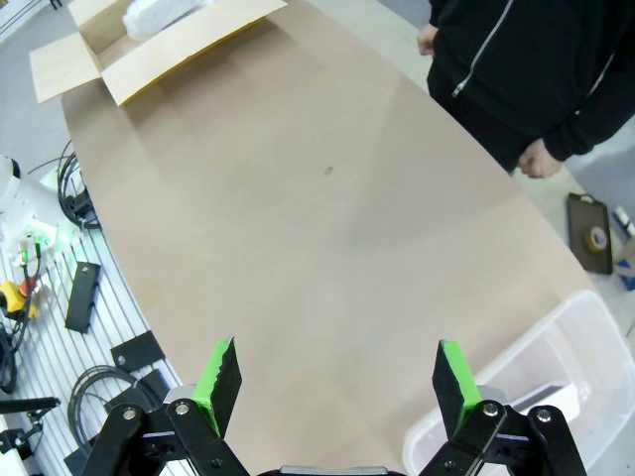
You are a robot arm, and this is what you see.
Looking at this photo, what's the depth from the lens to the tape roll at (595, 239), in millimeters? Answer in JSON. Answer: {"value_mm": 1436}
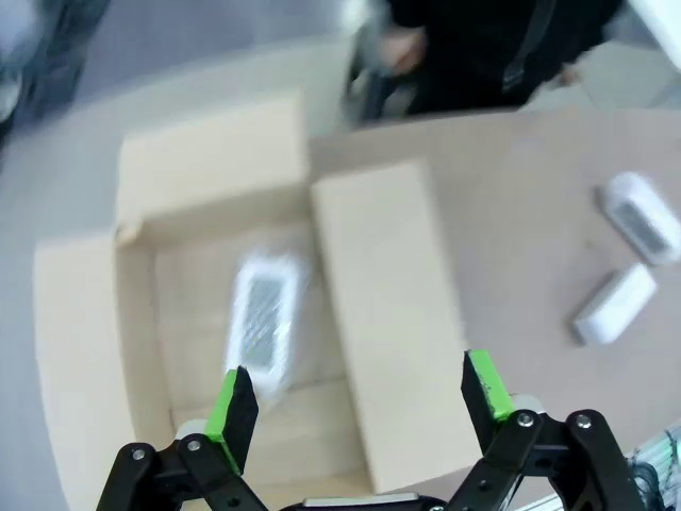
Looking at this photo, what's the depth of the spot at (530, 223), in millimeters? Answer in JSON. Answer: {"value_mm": 518}
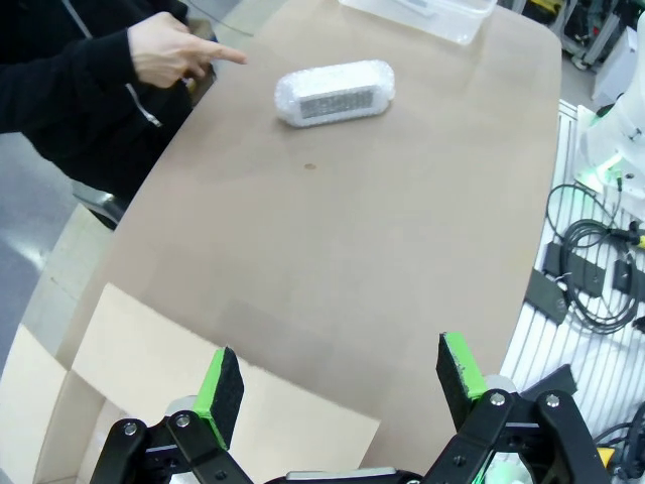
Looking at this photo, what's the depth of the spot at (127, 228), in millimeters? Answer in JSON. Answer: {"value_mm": 516}
